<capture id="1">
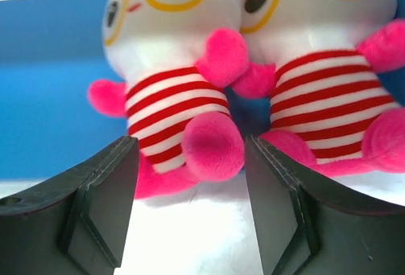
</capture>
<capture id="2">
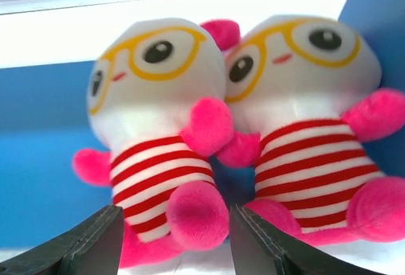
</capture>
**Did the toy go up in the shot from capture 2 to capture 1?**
yes

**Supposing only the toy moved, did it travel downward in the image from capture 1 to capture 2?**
yes

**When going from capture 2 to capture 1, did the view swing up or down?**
down

